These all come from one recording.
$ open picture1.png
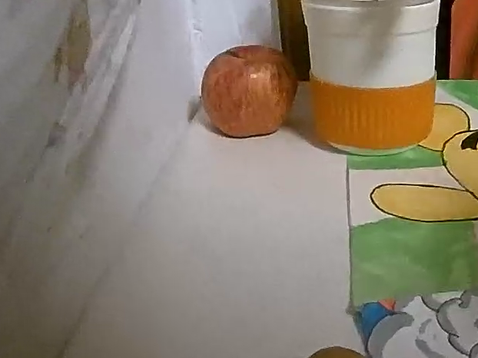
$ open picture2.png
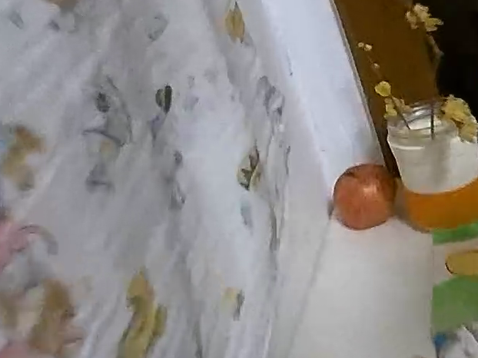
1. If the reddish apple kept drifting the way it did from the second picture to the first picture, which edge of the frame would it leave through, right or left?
left
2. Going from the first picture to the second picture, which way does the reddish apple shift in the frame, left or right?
right
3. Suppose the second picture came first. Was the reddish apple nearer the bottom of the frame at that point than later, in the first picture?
yes
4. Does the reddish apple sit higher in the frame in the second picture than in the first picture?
no
